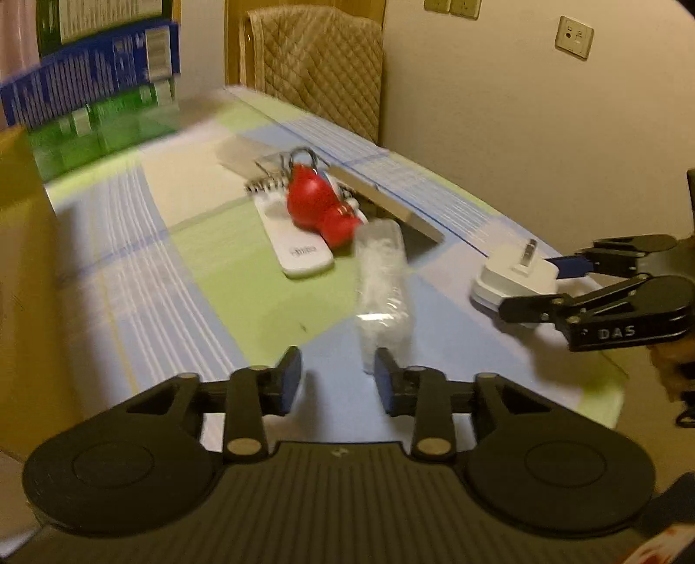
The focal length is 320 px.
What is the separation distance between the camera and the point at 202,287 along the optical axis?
233 millimetres

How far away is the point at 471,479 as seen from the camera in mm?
49

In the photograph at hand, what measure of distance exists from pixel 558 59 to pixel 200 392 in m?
0.86

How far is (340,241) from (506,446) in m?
0.21

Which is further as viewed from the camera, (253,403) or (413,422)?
(413,422)

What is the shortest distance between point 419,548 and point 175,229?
0.31 metres

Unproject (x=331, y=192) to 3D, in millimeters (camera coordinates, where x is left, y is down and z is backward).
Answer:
(7, -63, -243)

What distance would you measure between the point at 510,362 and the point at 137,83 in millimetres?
551

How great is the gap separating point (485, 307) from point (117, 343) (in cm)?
28.1

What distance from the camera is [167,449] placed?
54mm

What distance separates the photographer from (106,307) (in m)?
0.21

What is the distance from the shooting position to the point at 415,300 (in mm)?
241

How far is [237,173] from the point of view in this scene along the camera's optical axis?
35.1cm

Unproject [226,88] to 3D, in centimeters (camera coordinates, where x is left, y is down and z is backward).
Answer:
(26.5, -43.3, -62.7)

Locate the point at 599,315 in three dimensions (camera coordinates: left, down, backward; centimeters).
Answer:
(-14.1, 2.2, -13.4)

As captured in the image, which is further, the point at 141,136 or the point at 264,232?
the point at 141,136

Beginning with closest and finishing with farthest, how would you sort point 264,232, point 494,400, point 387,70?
point 494,400, point 264,232, point 387,70

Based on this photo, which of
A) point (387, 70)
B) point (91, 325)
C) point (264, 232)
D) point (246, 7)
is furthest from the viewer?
point (387, 70)

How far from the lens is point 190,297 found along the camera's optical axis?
8.85 inches

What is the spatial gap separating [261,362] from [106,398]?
0.363ft

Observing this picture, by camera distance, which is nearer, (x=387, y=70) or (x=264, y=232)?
(x=264, y=232)

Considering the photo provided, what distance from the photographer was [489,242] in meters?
0.30

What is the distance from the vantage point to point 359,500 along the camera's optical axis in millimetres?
46
